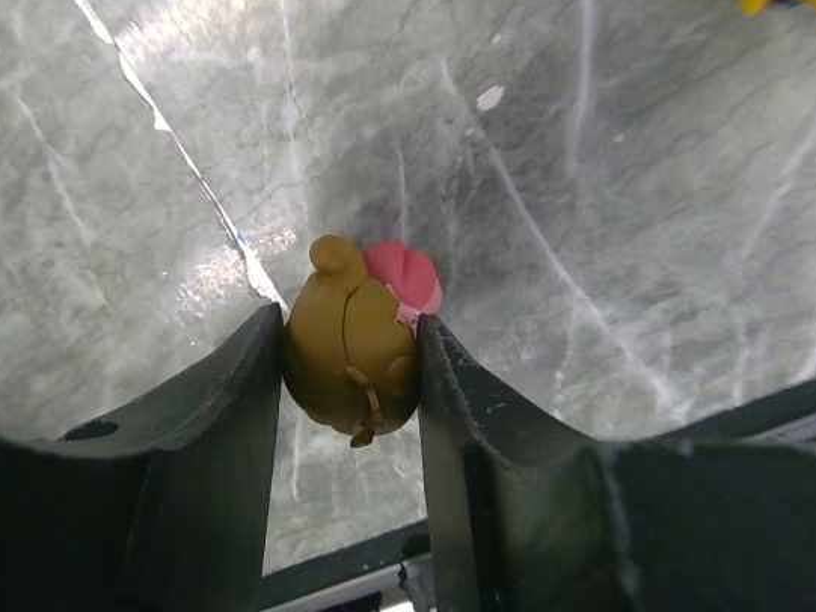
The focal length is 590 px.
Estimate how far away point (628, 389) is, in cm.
20.0
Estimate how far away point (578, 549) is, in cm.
3.9
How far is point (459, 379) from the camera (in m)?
0.098
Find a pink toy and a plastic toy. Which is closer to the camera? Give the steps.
Pink toy: pixel (408, 273), depth ≈ 16.1 cm
Plastic toy: pixel (352, 374), depth ≈ 12.2 cm
Compare the depths: 12.2 < 16.1
Answer: plastic toy
